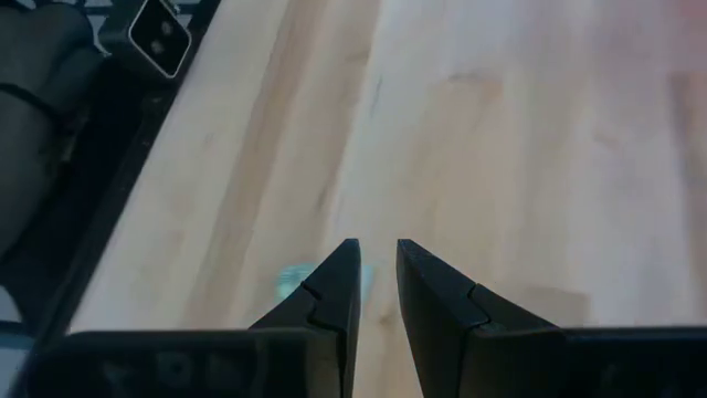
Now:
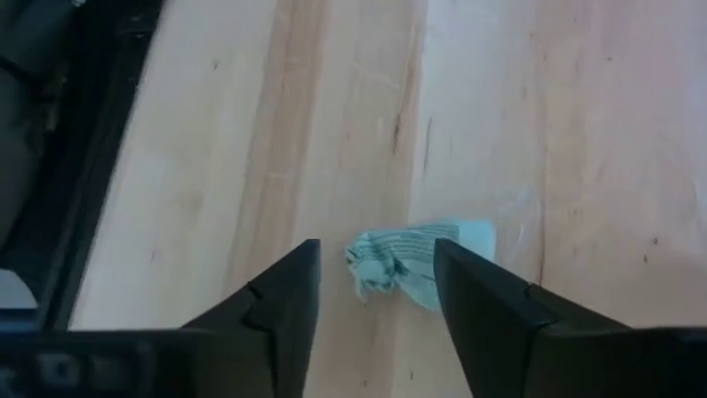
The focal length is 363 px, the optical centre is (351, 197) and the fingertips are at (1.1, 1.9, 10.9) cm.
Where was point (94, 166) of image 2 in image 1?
[110, 204]
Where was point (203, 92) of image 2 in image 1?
[196, 159]
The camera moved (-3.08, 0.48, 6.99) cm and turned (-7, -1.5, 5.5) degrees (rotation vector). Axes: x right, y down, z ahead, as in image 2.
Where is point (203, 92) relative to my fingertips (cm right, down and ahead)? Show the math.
Same point in image 1: (196, 159)
Lens distortion: small
Corrected for the turn = (196, 159) rotated by (7, 1.5, -5.5) degrees = (199, 129)
Parallax in y = 129 - 92 = 37 px
Pixels from centre = 129 - 197 = -68 px
Depth = (focal length * move down - pixels from centre * move ahead) / parallax = (363 * 0.48 - (-68) * 6.99) / 37 = (174.24 - (-475.32)) / 37 = 649.56 / 37 = 17.6 cm
Right of the camera = (x - centre x) * depth / focal length = (203 - 351) * 17.6 / 363 = -7.2 cm
Down from the camera = (y - centre y) * depth / focal length = (92 - 197) * 17.6 / 363 = -5.1 cm
Offset = (right, down, depth) - fingertips = (-7.2, -5.1, 17.6) - (1.1, 1.9, 10.9) = (-8.3, -7.0, 6.7) cm
Is that point where the fingertips would close? no
